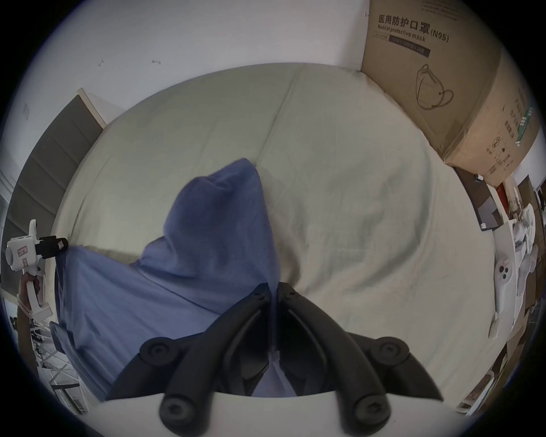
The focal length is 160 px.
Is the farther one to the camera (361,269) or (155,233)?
(155,233)

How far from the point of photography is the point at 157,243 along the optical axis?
16.2cm

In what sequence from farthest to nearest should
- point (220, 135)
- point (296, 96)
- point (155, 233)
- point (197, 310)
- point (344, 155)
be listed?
point (296, 96) > point (220, 135) > point (344, 155) > point (155, 233) > point (197, 310)

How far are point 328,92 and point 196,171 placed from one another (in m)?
0.355

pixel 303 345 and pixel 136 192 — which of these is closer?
pixel 303 345

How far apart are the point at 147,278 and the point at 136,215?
10.5cm

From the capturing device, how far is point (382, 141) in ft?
0.718

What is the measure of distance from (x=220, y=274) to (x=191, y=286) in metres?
0.035

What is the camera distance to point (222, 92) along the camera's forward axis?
0.333m

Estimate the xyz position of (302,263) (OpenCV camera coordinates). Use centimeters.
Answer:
(2.9, 4.4, 15.2)

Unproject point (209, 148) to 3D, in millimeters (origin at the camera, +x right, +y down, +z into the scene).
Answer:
(-102, -113, 230)

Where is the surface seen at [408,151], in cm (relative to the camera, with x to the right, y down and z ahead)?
(24.8, -12.4, 21.0)

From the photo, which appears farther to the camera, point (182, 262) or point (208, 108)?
point (208, 108)

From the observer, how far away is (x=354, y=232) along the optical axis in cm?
16.0

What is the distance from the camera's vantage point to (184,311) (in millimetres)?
135

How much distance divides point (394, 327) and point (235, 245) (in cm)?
19.6

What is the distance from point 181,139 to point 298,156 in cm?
22.3

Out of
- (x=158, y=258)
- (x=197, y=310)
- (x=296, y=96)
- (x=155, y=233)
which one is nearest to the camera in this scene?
(x=197, y=310)

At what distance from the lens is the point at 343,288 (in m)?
0.138

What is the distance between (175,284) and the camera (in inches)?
5.74

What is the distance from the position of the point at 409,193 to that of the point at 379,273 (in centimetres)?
13.0

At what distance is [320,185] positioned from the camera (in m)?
0.187

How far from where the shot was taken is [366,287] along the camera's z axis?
0.136 metres
